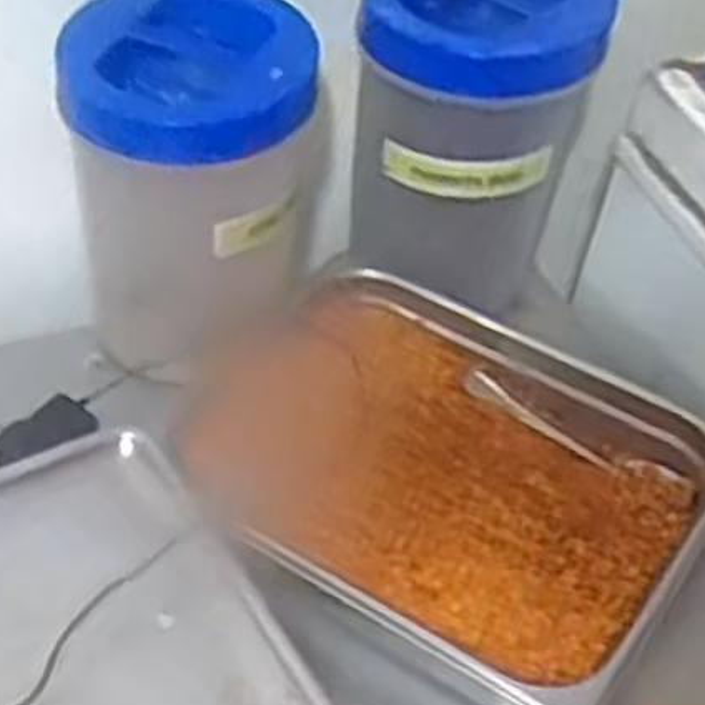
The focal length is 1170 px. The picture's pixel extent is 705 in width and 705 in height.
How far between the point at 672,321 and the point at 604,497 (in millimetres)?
136

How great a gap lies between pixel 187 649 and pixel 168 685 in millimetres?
22

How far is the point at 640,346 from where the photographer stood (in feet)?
2.933

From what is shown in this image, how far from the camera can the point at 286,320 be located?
83.4 cm

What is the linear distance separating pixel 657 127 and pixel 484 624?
34.9 centimetres

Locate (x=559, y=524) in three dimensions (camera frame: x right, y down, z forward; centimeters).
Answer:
(13.2, 11.2, 77.5)

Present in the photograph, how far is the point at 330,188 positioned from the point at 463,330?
0.139 m

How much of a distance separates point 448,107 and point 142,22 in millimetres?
203

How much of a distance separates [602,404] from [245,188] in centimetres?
28.2

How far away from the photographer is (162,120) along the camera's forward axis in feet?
2.309

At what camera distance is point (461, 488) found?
2.536 ft

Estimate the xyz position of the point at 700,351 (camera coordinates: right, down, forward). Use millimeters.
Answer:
(225, 2, 815)

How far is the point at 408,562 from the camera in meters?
0.709

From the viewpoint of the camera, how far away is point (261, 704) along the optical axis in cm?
57.0

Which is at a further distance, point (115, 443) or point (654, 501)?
point (654, 501)

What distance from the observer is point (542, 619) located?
721mm

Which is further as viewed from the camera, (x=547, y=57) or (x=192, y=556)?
(x=547, y=57)

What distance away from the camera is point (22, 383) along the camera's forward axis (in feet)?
2.806

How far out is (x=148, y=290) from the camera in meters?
0.838

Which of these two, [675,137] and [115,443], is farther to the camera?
[675,137]

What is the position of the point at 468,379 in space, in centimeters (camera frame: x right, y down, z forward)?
(7.9, 2.1, 84.4)
